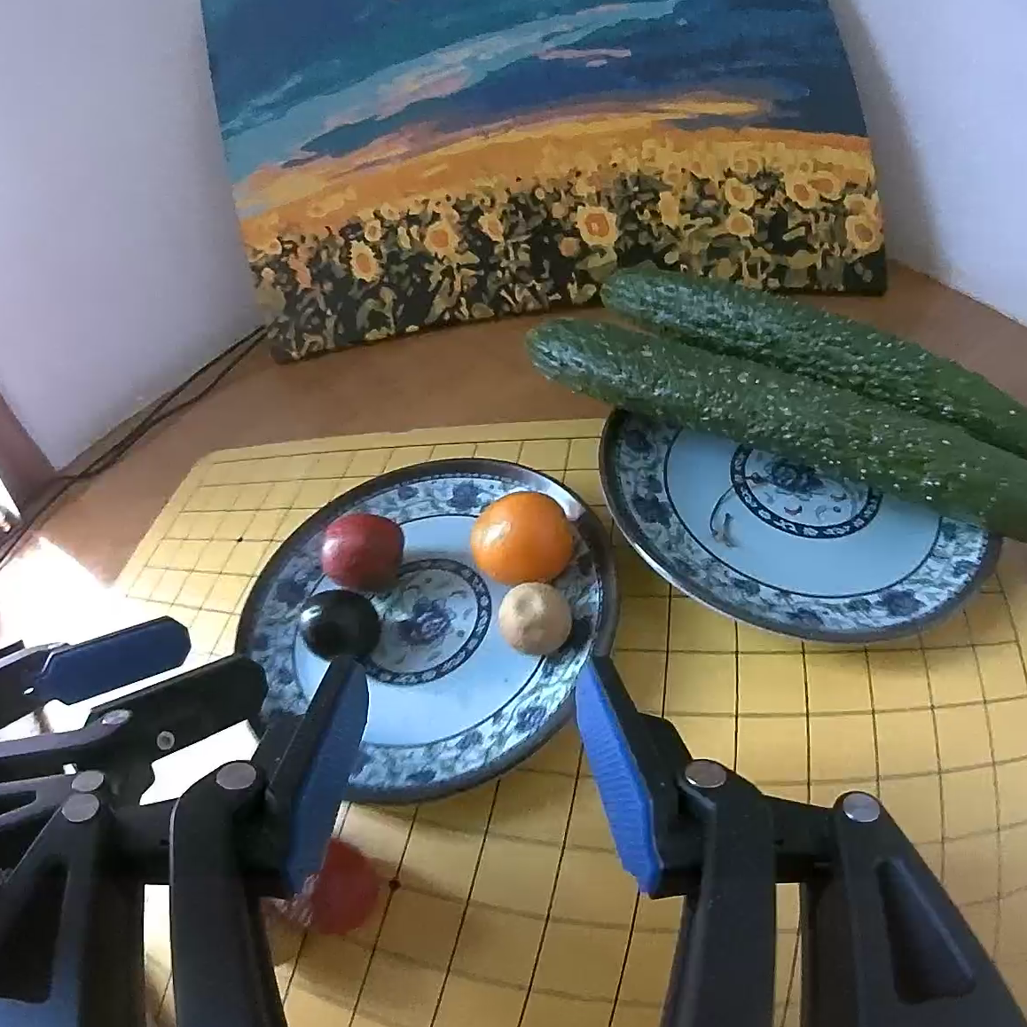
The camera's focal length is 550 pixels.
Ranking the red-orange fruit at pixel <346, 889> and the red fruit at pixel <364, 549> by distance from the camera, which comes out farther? The red fruit lies farther out.
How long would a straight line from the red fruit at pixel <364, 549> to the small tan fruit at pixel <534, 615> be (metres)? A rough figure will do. They're about 0.07 m apart.
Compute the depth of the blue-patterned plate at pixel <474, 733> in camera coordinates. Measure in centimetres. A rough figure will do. Roughly 16 cm.
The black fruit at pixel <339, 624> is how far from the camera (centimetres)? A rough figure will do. I'd say 18 cm.
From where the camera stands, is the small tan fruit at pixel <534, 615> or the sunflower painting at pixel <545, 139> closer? The small tan fruit is nearer.
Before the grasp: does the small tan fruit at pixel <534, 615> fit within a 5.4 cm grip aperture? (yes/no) yes
